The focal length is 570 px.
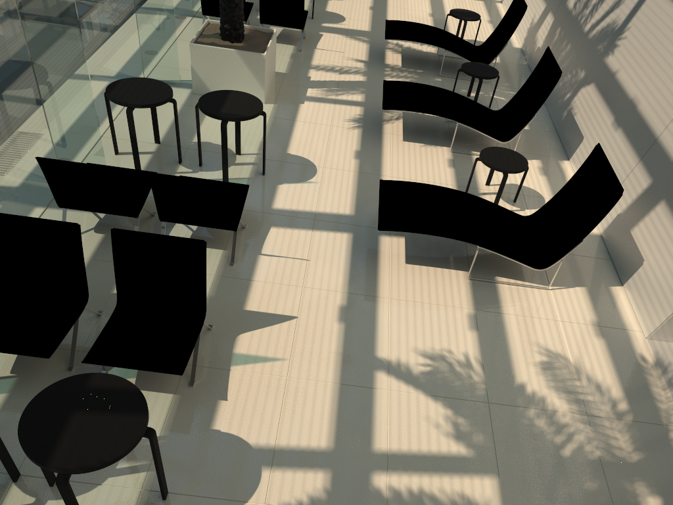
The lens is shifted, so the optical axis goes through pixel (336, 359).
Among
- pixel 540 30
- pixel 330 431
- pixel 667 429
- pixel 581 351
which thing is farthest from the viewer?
pixel 540 30

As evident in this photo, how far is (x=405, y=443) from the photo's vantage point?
4.28m

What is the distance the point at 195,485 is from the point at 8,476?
47.6 inches

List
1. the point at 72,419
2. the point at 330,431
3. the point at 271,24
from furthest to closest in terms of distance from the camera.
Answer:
the point at 271,24, the point at 330,431, the point at 72,419

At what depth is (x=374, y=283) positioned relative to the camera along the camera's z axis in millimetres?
5529

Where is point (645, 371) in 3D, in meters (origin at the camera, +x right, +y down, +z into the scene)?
(2.75, 0.11, 5.10)

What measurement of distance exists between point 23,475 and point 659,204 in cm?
611

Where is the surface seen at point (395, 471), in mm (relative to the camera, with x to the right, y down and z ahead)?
(426, 806, 4103)

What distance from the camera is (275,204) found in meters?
6.26

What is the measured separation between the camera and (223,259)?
18.1ft

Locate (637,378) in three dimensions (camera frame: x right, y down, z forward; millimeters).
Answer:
(2648, 169, 5035)

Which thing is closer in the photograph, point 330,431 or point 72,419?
point 72,419

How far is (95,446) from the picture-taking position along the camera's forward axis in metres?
3.10

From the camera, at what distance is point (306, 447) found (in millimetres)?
4160

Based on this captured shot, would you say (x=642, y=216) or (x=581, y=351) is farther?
(x=642, y=216)

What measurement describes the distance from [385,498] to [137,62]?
6.87 metres

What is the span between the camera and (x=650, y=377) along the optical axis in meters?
5.06

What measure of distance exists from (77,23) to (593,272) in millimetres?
5434

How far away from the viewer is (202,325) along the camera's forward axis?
4.50 meters

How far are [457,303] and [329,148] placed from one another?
305 centimetres

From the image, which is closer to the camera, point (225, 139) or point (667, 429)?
point (667, 429)

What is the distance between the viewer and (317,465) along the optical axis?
4.06 m

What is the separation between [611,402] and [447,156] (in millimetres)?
4096
